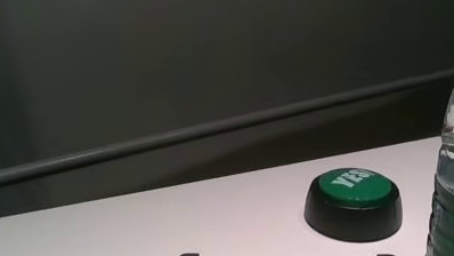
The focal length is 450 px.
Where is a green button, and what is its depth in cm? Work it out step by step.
Position in the image: (348, 186)
Edge pixels: (321, 187), (391, 187)
Size in the image = 391 - 321 = 70 px
Actual size ≈ 6.2 cm
Distance = focal length * actual size / size in the image = 450 * 6.2 / 70 = 39.9 cm
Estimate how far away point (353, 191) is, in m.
0.383
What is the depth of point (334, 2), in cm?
98.4
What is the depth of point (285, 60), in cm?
97.3
